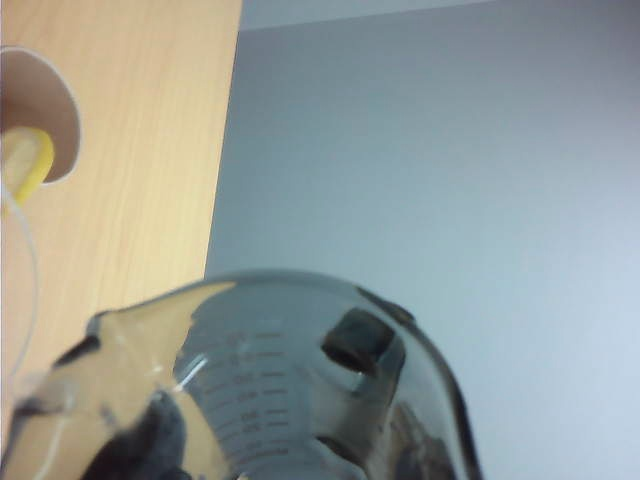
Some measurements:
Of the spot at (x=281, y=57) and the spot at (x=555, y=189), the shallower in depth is the spot at (x=555, y=189).
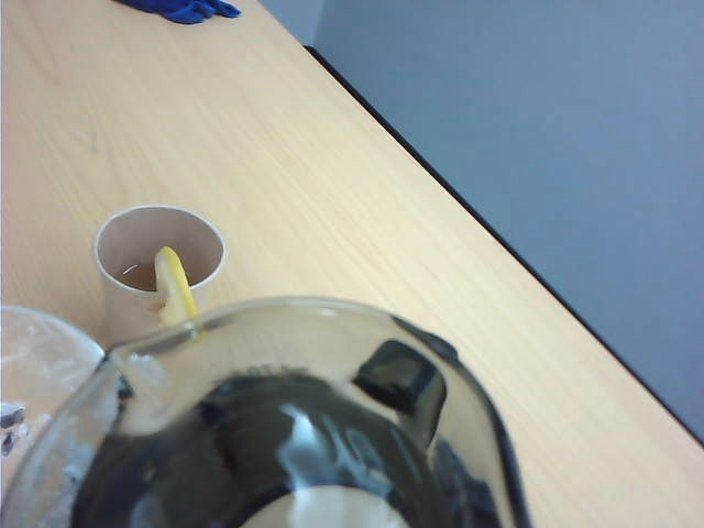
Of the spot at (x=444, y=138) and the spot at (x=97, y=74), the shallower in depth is the spot at (x=97, y=74).
